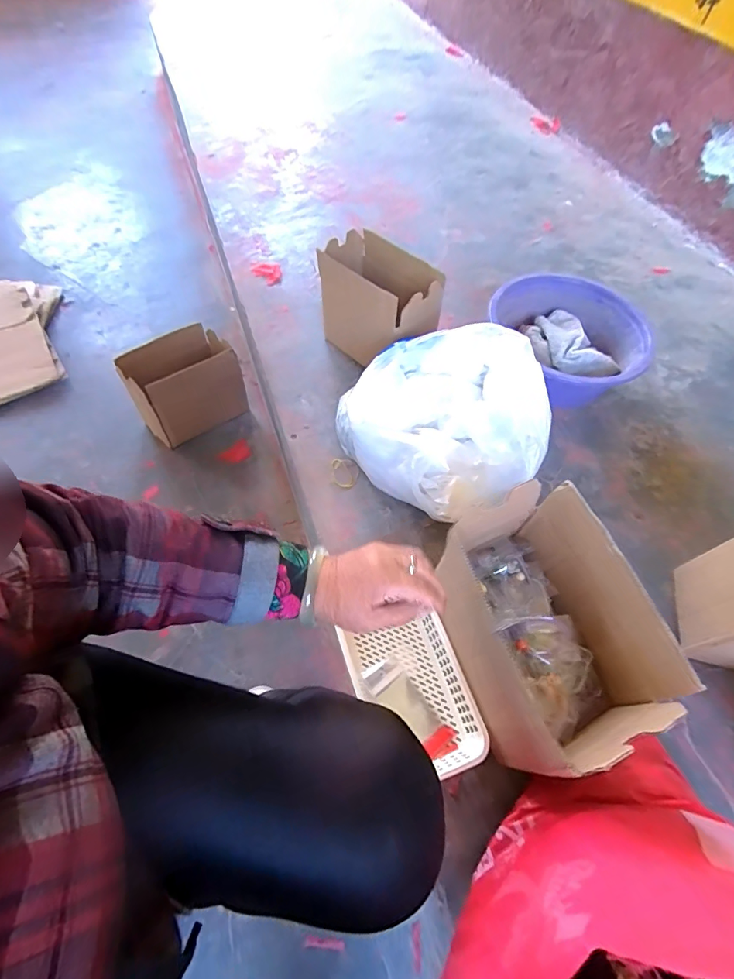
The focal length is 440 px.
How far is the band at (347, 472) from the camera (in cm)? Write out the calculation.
Endpoints: (345, 458), (345, 490)
Real size ≈ 5.3 cm
Size in the image = 490 - 458 = 32 px
Distance = focal length * real size / size in the image = 440 * 5.3 / 32 = 72.9 cm
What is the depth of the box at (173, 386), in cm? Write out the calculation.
Endpoints: (136, 407), (237, 357)
Real size ≈ 23.7 cm
Size in the image = sqrt((237 - 136)^2 + (407 - 357)^2) = 113 px
Distance = focal length * real size / size in the image = 440 * 23.7 / 113 = 92.3 cm
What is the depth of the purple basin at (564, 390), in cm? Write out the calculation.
Endpoints: (522, 276), (606, 392)
Real size ≈ 26.5 cm
Size in the image = sqrt((606 - 522)^2 + (392 - 276)^2) = 143 px
Distance = focal length * real size / size in the image = 440 * 26.5 / 143 = 81.5 cm
